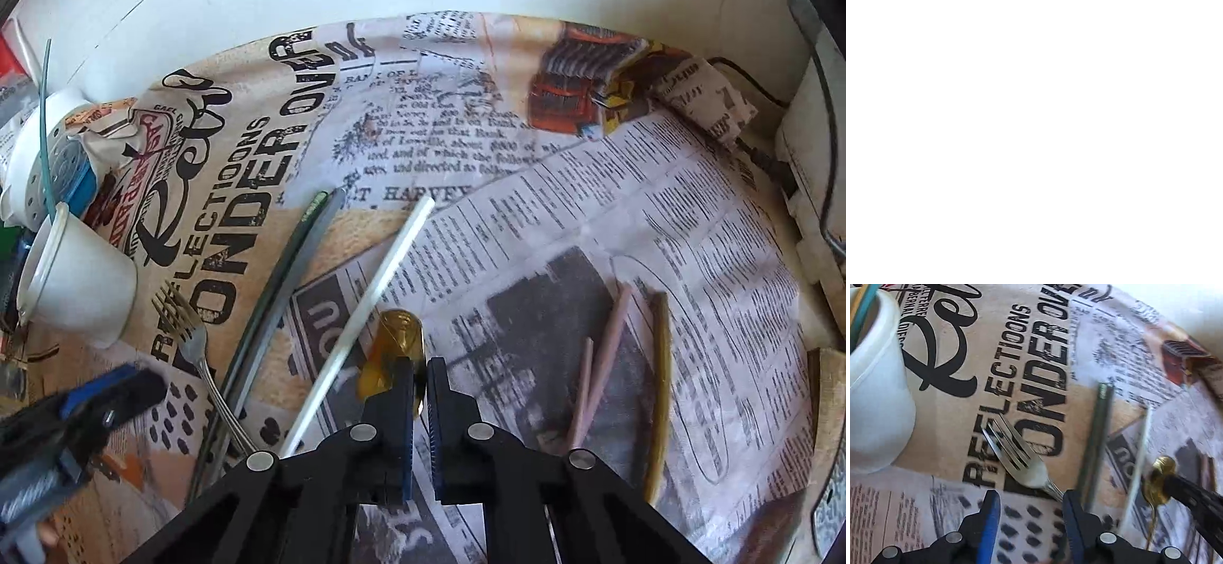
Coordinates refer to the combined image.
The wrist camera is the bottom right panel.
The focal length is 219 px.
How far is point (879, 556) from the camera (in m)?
0.059
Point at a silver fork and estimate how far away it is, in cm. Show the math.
Pixel: (1018, 457)
Opposite edges: (987, 422), (1053, 498)
Apparent size = sqrt((1053 - 987)^2 + (498 - 422)^2) = 101 px
Actual size: about 7.3 cm
Distance = focal length * actual size / apparent size = 219 * 7.3 / 101 = 15.8 cm
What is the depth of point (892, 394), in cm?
9.4
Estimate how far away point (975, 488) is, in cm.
14.0
